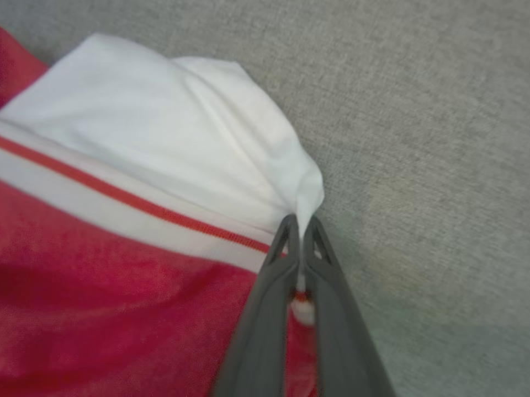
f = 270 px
**Let me know the depth of the white sleeve fabric.**
The white sleeve fabric sits about 10.3 centimeters away.

**Please check if the white sleeve fabric's width goes beyond 2 centimeters. Write 1 for yes and 0 for no.**
1

